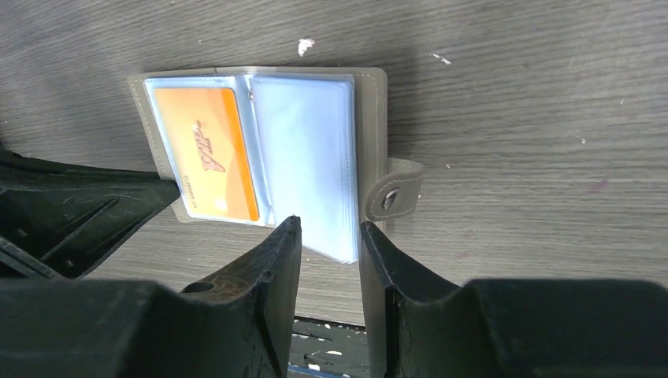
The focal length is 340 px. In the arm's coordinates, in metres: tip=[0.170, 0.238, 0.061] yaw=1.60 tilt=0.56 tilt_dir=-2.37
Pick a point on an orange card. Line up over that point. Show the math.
Orange card: at (198, 110)
Spot straight below the gripper: (348, 203)
Error right in the image ≈ -0.095 m
Error up in the image ≈ 0.034 m
Image right, in the arm's axes = (cos(yaw), sin(yaw)) = (cos(1.60), sin(1.60)) = (-0.029, 1.000)
Image up, in the arm's axes = (-sin(yaw), cos(yaw)) = (-1.000, -0.029)
Move = error right * image right + error up * image up = -0.095 * (-0.029, 1.000) + 0.034 * (-1.000, -0.029) = (-0.031, -0.096) m
Target = tip + move = (0.170, 0.238) + (-0.031, -0.096) = (0.139, 0.142) m
Distance to move = sqrt((-0.031)^2 + (-0.096)^2) = 0.101 m
Lined up before the move (within 0.02 m)? 0.101 >= 0.02, so no
